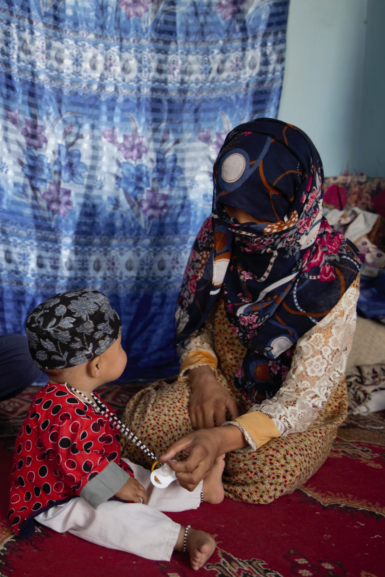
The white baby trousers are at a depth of 3.7 ft.
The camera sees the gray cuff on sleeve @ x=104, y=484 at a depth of 3.7 ft.
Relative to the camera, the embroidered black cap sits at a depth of 3.8 ft.
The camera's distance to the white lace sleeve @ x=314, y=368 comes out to 4.3 ft.
